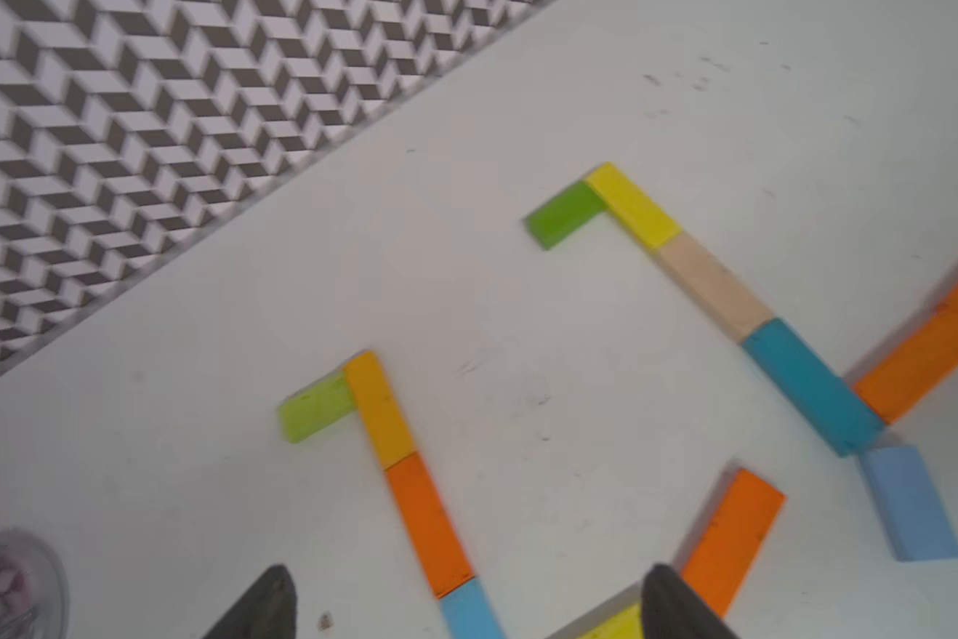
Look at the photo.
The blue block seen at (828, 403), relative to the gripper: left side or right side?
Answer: right
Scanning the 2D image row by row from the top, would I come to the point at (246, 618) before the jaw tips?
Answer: no
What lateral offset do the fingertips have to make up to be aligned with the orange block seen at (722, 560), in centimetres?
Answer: 16.5 to the right
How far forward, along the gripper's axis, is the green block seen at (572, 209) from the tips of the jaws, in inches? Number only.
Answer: 13.0
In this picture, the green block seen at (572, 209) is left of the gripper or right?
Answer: right
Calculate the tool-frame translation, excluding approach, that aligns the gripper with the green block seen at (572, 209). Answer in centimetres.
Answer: 10.9 to the right, then 3.4 down
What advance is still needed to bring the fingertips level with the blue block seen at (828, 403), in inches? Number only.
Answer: 7.3
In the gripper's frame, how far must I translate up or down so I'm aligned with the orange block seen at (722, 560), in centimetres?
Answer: 17.2 down
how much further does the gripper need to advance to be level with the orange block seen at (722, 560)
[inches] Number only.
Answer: 5.1
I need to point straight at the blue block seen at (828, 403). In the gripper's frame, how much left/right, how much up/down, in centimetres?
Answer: 24.3 to the right, then 10.6 down
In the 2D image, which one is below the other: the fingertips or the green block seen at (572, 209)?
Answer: the fingertips
